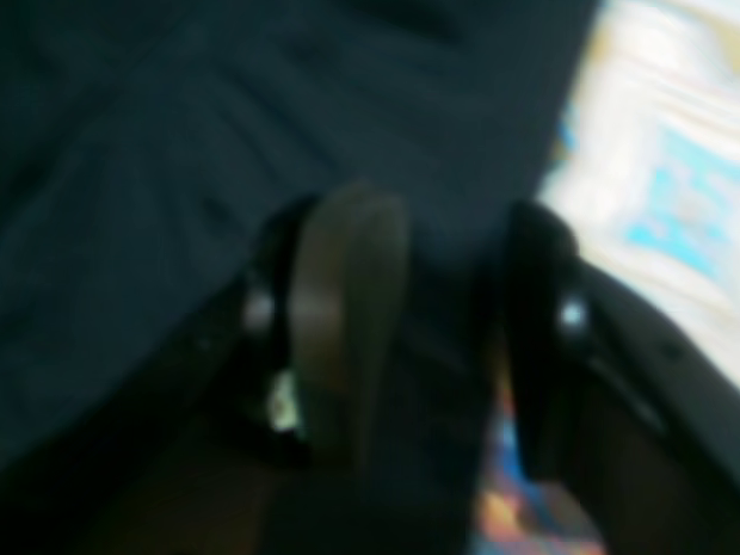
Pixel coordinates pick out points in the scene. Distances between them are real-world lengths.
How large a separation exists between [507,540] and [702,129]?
0.11m

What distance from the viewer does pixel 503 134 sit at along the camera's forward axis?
0.16 meters

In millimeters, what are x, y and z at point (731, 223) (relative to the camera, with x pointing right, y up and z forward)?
(81, 12, 141)

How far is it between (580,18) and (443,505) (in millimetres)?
129

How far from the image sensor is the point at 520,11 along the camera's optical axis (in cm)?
15.6

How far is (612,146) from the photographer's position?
14.8cm

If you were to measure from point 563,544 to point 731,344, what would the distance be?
6.7 centimetres

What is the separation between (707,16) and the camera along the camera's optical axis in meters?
0.14

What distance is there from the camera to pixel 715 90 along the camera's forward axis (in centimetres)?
13.9

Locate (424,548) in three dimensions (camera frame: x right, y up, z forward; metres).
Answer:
(0.015, -0.075, 0.180)

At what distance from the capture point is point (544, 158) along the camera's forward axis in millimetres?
155

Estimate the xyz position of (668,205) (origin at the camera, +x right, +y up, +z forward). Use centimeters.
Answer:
(6.9, 1.7, 14.5)

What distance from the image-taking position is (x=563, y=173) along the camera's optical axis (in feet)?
0.50

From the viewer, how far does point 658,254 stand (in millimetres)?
147

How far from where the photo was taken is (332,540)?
0.18 metres
